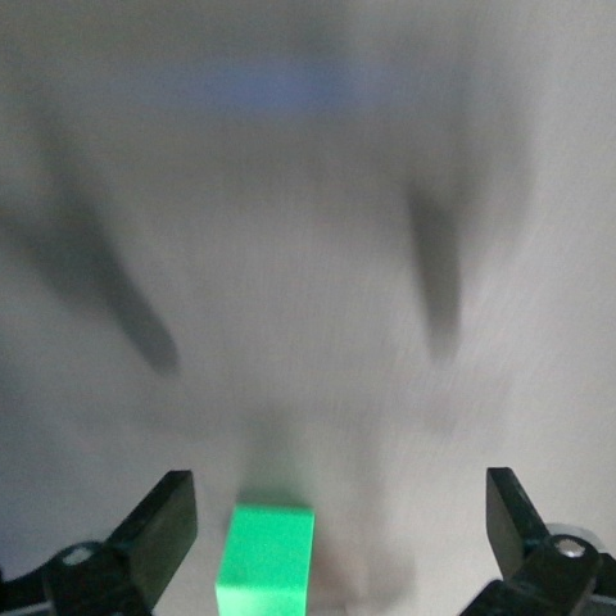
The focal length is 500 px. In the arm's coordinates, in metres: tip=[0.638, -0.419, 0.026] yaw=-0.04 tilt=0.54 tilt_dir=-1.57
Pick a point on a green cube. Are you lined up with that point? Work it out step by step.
Green cube: at (262, 580)
Where the gripper would land: (343, 434)
Offset right in the image ≈ -0.033 m
Offset up in the image ≈ -0.045 m
Image right, in the arm's axes = (cos(yaw), sin(yaw)) = (cos(-0.04), sin(-0.04)) = (0.999, -0.040)
Image up, in the arm's axes = (-sin(yaw), cos(yaw)) = (0.040, 0.999)
Move = offset right · image right + offset up · image up = -0.033 · (0.999, -0.040) + (-0.045) · (0.040, 0.999) = (-0.035, -0.044) m
Goal = tip + move = (0.638, -0.419) + (-0.035, -0.044) = (0.603, -0.463) m
Distance to move = √((-0.035)² + (-0.044)²) = 0.056 m
Lined up (within 0.02 m)? 0.056 ≥ 0.02, so no
